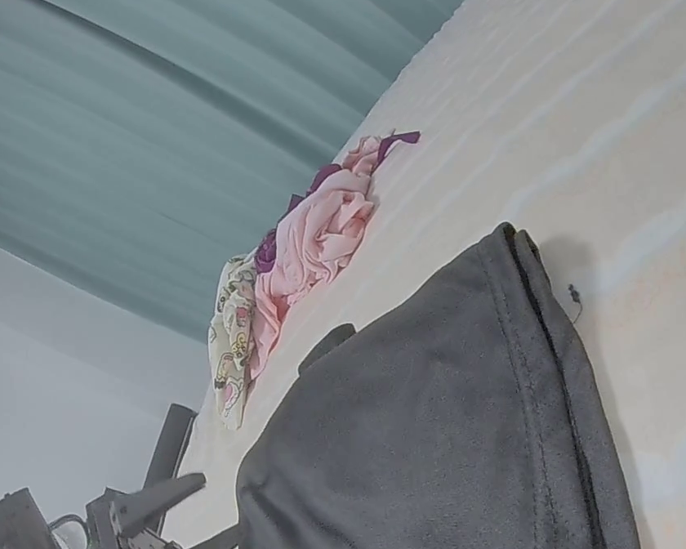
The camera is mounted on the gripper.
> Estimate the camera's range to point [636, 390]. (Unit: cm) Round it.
About 9 centimetres.
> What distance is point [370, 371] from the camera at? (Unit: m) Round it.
Around 0.19 metres.
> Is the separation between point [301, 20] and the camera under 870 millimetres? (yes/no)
No.
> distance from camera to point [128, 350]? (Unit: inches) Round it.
It's 109 inches away.
